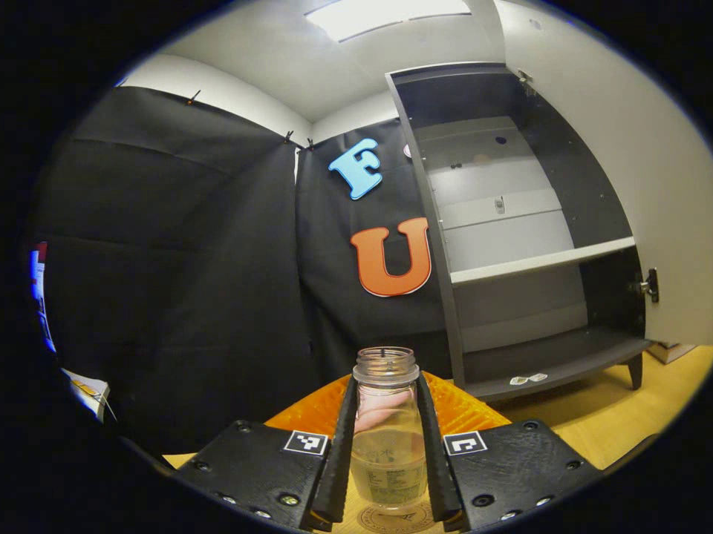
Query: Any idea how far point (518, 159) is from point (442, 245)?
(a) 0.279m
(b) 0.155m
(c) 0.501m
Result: (c) 0.501m
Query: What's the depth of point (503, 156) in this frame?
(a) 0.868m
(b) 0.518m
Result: (b) 0.518m
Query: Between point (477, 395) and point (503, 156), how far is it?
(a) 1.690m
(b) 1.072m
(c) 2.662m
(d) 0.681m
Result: (d) 0.681m
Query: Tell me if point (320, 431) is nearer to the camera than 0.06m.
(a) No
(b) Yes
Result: (a) No
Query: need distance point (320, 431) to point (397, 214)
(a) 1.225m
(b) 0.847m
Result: (b) 0.847m
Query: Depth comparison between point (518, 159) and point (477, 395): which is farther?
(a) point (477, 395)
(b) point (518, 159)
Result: (b) point (518, 159)
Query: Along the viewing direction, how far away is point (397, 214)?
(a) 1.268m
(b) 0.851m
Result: (b) 0.851m
